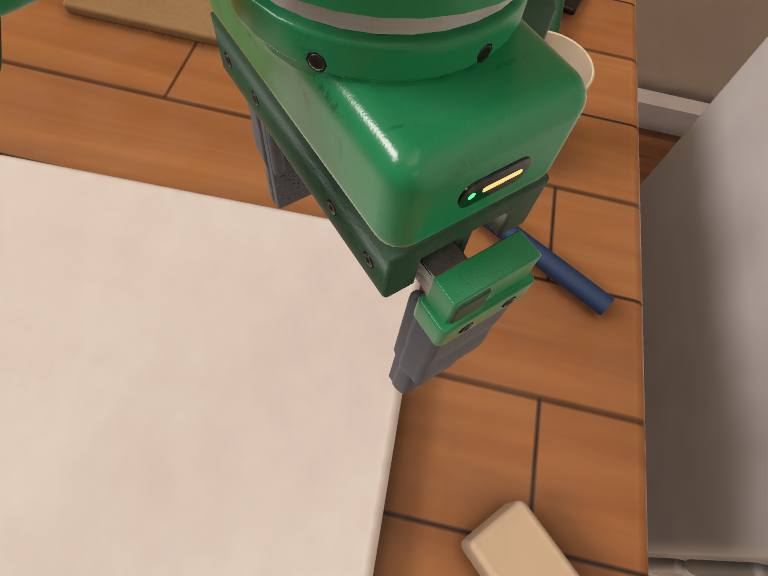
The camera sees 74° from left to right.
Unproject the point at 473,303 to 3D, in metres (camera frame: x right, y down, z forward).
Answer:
(0.022, 0.004, 0.123)

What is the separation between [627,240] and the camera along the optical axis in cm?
39.8

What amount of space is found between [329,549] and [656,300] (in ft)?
1.944

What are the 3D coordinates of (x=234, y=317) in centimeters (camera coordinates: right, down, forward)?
(-9.4, 1.9, 31.8)

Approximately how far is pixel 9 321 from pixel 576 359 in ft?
1.188

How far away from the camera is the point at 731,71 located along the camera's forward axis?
1.434 metres

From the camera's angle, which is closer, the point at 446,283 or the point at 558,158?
the point at 446,283

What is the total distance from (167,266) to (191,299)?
30 mm

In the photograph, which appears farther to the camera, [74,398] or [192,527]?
[74,398]

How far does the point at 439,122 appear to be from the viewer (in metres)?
0.092

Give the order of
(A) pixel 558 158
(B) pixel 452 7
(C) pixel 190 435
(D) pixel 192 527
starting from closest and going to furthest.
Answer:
(B) pixel 452 7 < (D) pixel 192 527 < (C) pixel 190 435 < (A) pixel 558 158

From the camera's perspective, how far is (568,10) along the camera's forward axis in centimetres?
51.4

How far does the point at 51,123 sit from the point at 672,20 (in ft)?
4.973

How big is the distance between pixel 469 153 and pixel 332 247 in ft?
0.850

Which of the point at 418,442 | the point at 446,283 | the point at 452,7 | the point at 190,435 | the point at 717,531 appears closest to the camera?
the point at 452,7

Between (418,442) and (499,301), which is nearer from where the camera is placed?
(499,301)

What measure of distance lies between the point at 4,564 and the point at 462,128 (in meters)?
0.305

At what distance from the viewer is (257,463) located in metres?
0.281

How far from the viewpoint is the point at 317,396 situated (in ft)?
0.985

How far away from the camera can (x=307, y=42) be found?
0.089 m

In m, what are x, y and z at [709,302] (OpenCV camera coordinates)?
(0.367, 0.016, 0.571)

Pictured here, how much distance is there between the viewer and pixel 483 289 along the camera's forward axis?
0.122m

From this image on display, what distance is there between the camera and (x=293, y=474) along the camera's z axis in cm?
28.0
